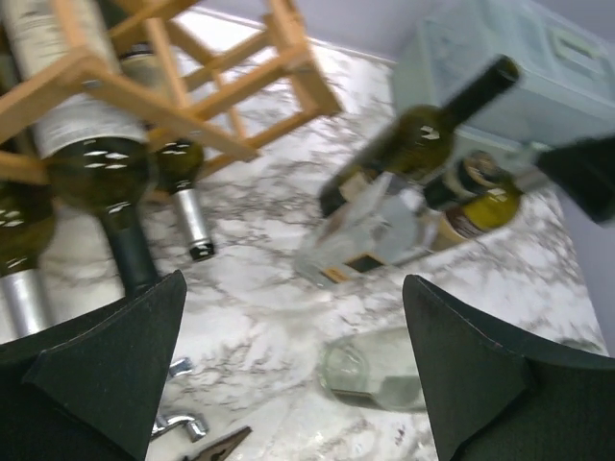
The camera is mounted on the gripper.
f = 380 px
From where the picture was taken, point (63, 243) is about 38.8cm away.
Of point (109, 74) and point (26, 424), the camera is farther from point (109, 74).
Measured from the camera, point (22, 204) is 29.5cm away.
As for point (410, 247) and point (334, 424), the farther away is point (334, 424).
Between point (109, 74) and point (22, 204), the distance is 14.8cm.
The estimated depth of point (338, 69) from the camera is 64.9cm.
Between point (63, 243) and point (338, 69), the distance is 49.9cm.
